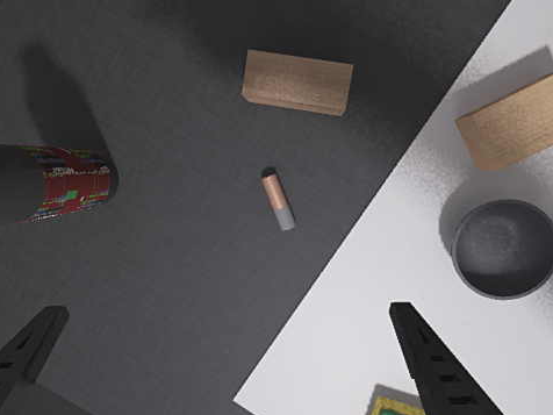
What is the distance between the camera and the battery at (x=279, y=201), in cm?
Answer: 33.2cm
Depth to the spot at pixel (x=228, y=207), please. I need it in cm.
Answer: 35.1cm
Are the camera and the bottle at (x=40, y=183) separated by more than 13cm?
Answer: yes
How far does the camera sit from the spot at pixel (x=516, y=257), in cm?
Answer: 32.7cm
